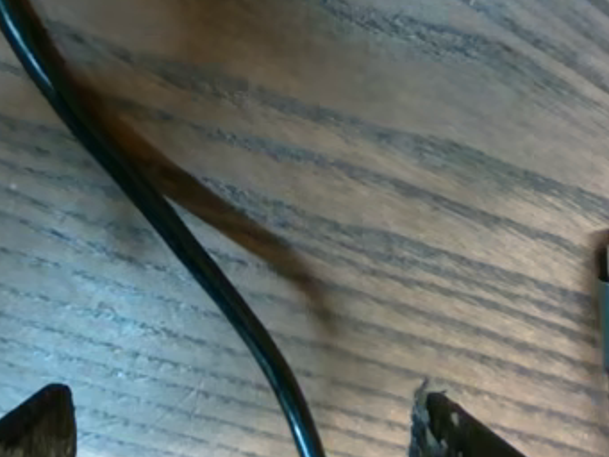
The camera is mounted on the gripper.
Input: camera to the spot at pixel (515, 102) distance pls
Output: 110 millimetres.
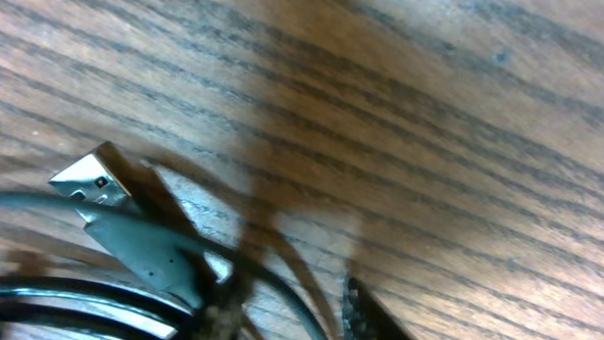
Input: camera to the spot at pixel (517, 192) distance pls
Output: 84 millimetres.
